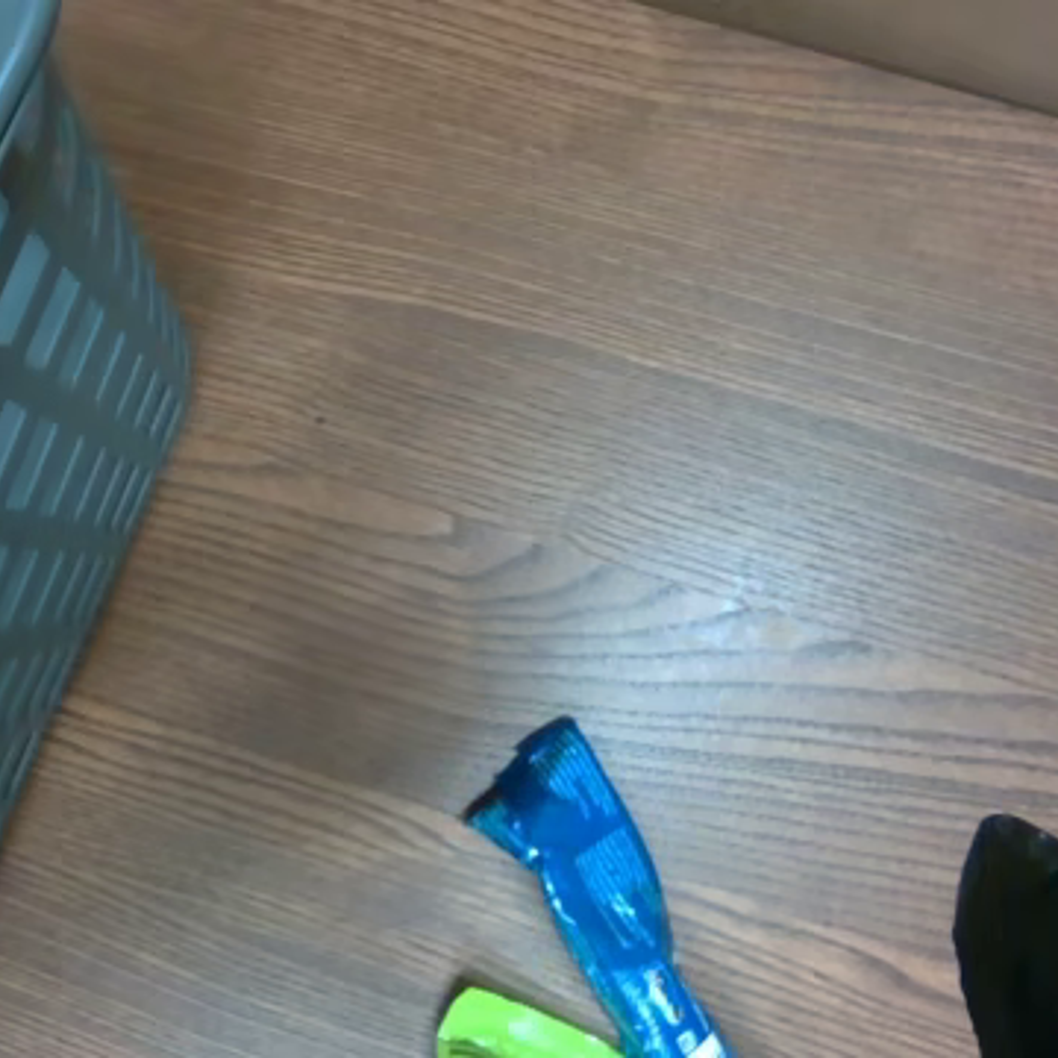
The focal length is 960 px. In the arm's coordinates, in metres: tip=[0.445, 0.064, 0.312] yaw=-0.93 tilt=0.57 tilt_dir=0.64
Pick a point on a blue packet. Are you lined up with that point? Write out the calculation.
Blue packet: at (551, 818)
Going straight down, the gripper lands at: (435, 698)
Gap right in the image ≈ 0.047 m
Gap up in the image ≈ -0.045 m
Image right, in the arm's axes = (cos(yaw), sin(yaw)) = (cos(-0.93), sin(-0.93)) = (0.598, -0.802)
Image up, in the arm's axes = (-sin(yaw), cos(yaw)) = (0.802, 0.598)
Move = gap right × image right + gap up × image up = 0.047 × (0.598, -0.802) + (-0.045) × (0.802, 0.598) = (-0.008, -0.065) m
Target = tip + move = (0.445, 0.064) + (-0.008, -0.065) = (0.437, -0.001) m
Length of the move = √((-0.008)² + (-0.065)²) = 0.065 m
Lined up (within 0.02 m)? 0.065 ≥ 0.02, so no
